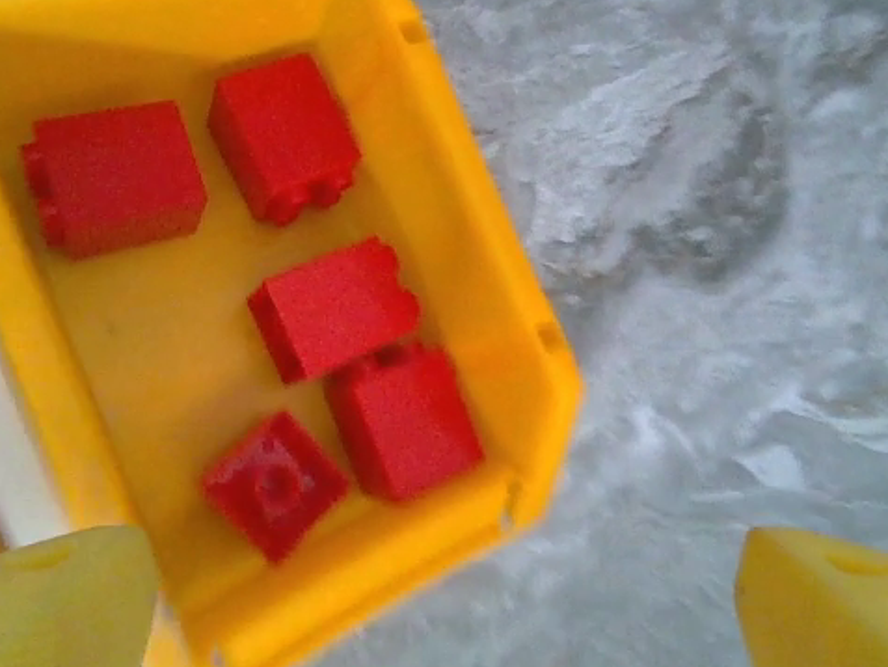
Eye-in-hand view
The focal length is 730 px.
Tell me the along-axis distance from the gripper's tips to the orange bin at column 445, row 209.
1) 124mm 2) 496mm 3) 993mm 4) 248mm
1
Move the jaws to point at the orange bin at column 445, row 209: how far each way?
right by 0mm, up by 5mm
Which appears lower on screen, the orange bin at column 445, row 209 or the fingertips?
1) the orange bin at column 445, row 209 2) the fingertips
2
